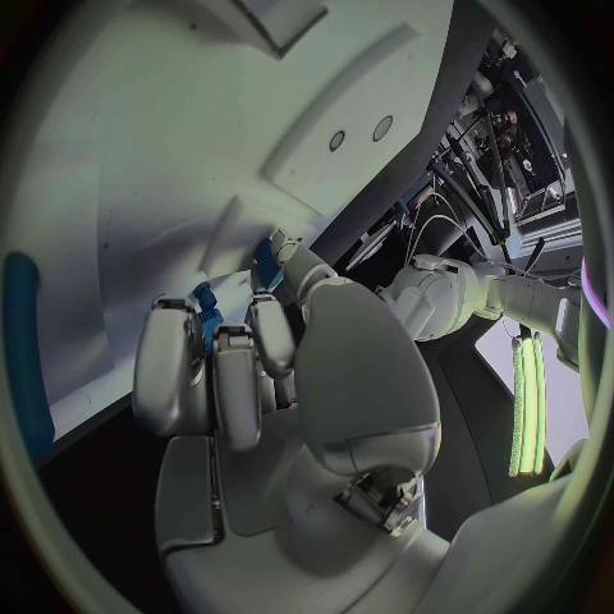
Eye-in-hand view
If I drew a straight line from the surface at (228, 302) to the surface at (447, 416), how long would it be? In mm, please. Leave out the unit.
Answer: 2102
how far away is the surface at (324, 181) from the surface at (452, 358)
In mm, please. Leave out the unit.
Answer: 2600
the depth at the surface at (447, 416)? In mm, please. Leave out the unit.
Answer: 1262
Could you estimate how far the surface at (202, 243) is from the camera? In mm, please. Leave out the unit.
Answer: 88
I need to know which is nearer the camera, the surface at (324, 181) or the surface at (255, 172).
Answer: surface at (255, 172)
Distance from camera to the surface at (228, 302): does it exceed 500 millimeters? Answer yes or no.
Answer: no
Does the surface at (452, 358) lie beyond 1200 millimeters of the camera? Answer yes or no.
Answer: yes
